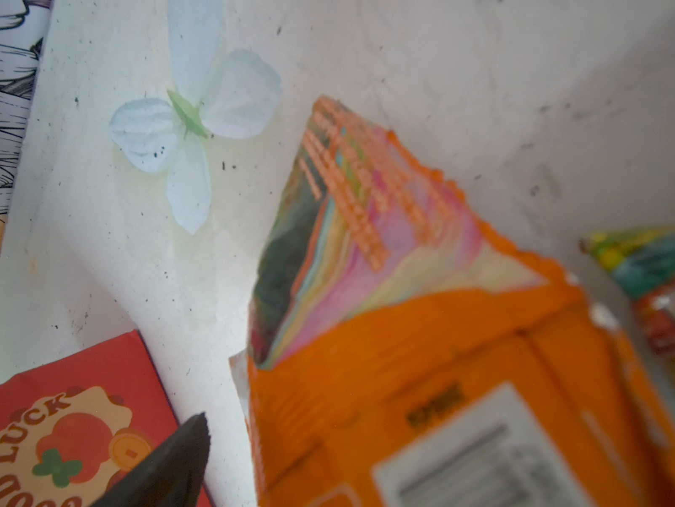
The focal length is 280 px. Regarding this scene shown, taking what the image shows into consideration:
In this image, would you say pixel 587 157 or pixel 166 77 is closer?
pixel 587 157

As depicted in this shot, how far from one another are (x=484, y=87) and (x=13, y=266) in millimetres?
424

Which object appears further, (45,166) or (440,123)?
(45,166)

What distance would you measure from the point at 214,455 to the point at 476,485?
0.185 meters

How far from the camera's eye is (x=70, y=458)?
0.141 meters

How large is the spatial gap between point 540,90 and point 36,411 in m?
0.244

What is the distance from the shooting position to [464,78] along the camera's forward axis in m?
0.081

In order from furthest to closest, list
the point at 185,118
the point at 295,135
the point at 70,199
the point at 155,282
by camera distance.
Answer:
the point at 70,199 → the point at 155,282 → the point at 185,118 → the point at 295,135

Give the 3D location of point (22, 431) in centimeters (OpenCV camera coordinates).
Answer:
(-15.2, 8.0, 13.5)

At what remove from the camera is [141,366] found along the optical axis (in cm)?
18.8

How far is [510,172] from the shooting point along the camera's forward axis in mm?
78

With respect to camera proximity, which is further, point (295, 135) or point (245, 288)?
point (245, 288)

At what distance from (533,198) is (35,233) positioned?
0.352m

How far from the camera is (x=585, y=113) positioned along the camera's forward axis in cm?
6.9

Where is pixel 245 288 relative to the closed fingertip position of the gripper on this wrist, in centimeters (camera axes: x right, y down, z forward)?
(-4.5, -3.9, 4.5)

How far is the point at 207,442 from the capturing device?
90 millimetres

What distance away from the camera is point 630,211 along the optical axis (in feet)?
0.222

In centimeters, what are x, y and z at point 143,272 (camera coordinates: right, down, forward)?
(-12.0, 1.1, 17.7)

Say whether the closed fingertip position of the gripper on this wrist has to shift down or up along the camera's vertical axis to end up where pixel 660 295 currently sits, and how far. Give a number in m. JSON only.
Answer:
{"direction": "up", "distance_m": 0.049}

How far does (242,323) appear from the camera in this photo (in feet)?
0.464

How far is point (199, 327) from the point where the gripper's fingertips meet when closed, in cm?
10.5

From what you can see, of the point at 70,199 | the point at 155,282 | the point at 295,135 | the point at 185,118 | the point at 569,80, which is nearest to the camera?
the point at 569,80

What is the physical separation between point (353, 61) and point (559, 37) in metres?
0.055

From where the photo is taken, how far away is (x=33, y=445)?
0.441ft

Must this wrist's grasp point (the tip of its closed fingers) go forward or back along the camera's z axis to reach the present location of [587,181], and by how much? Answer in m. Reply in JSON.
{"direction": "back", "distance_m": 0.021}

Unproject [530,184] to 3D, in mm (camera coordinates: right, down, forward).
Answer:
(52, -17, 77)

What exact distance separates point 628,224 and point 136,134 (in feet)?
0.669
